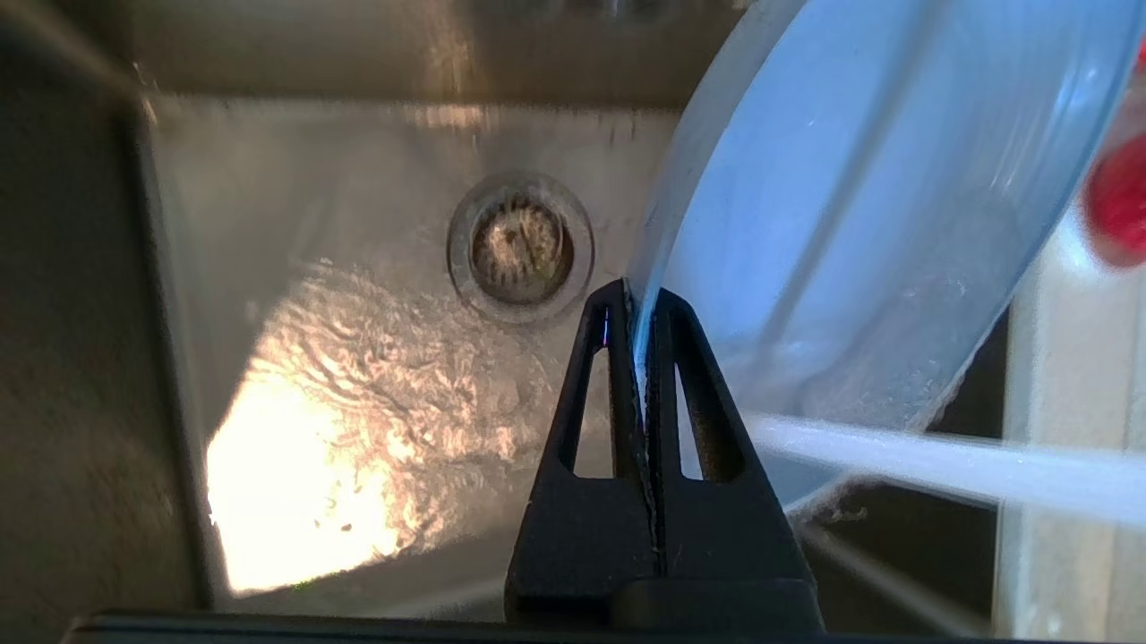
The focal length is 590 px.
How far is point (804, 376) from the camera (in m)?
0.192
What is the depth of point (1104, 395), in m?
0.405
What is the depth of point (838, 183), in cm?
16.9
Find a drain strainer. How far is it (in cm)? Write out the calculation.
Location: (519, 251)
Edges: (520, 173), (520, 322)
Apparent size = 322 - 173 = 149 px
Real size ≈ 11.5 cm
Depth = focal length × real size / apparent size = 590 × 11.5 / 149 = 45.5 cm
